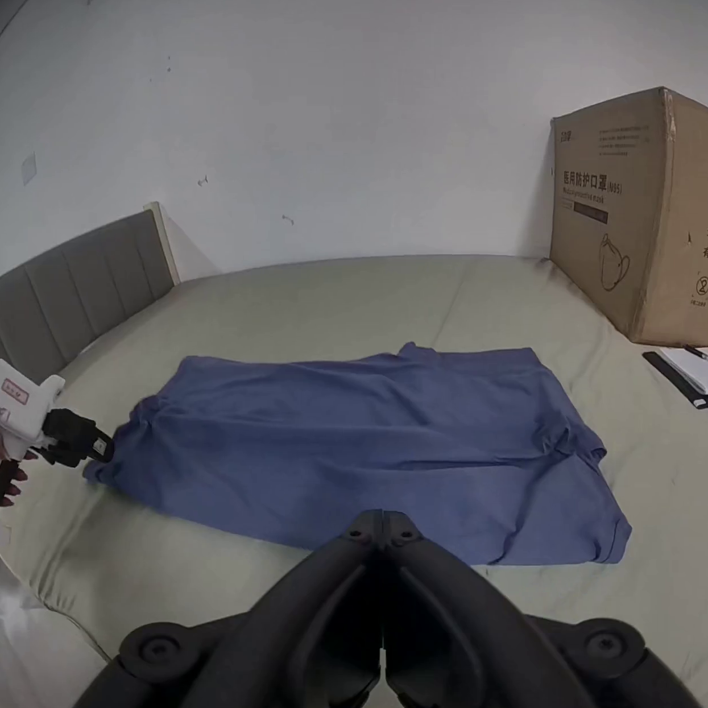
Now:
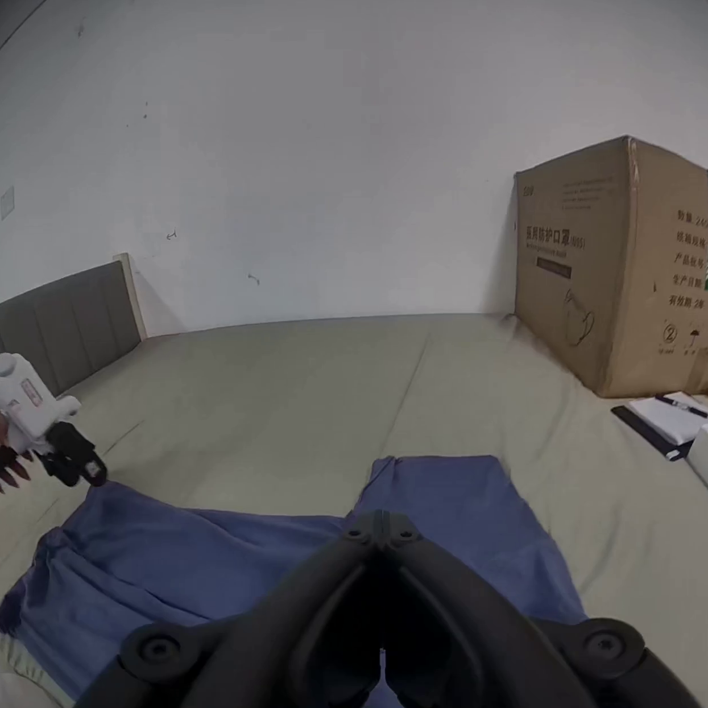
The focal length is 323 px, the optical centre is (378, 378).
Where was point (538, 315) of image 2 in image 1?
[573, 260]
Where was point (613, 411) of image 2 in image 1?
[644, 356]
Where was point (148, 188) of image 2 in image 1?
[175, 137]
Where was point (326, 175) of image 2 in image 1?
[358, 116]
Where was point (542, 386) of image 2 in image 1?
[575, 327]
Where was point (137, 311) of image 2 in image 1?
[169, 256]
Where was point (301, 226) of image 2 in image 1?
[334, 167]
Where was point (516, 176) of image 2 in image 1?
[553, 121]
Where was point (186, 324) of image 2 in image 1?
[219, 267]
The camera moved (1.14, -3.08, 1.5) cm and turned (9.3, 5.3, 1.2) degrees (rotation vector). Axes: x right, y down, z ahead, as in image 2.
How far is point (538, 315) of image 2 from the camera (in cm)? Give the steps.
Same point in image 1: (573, 260)
Lens distortion: too large to triangulate
Estimated depth ~ 86.2 cm
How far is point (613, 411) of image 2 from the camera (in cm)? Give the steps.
Same point in image 1: (644, 356)
Lens distortion: too large to triangulate
Estimated depth ~ 49.0 cm
